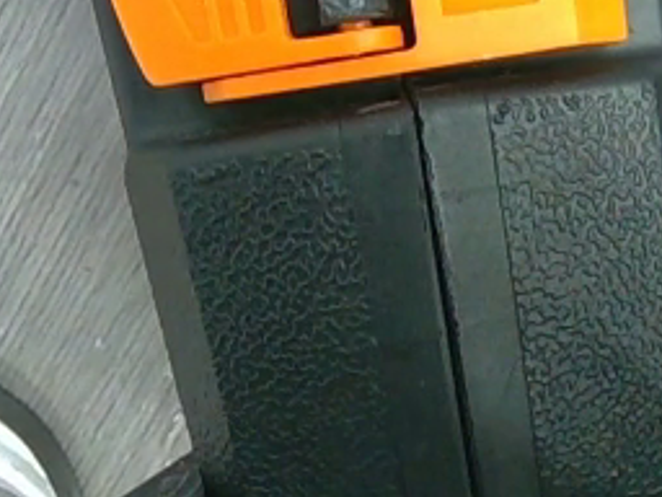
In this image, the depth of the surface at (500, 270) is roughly 115 mm.
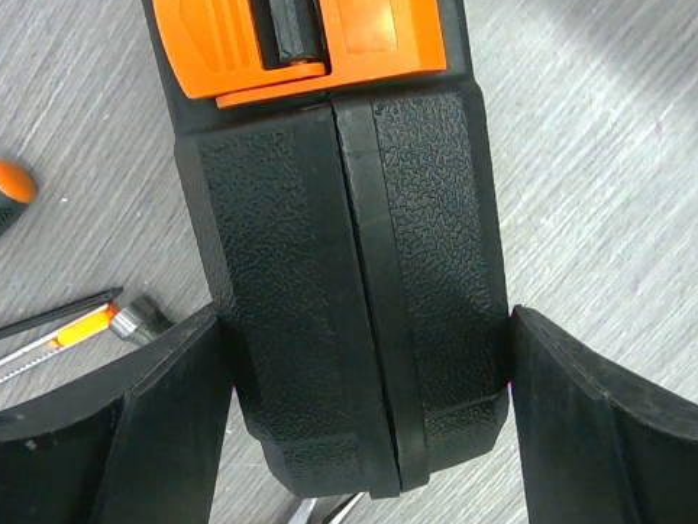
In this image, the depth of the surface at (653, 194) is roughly 250 mm.
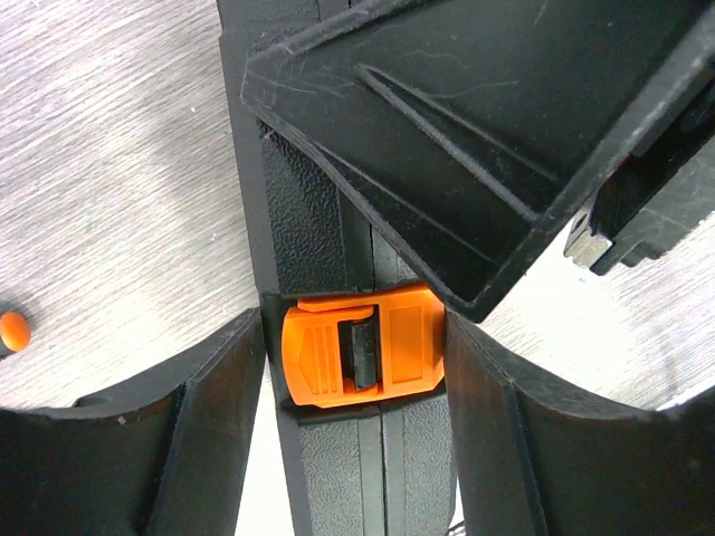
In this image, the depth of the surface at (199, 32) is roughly 227 mm.
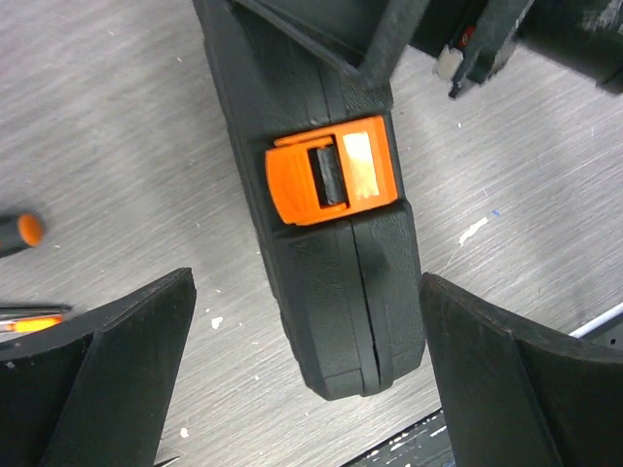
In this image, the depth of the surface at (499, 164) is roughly 329 mm.
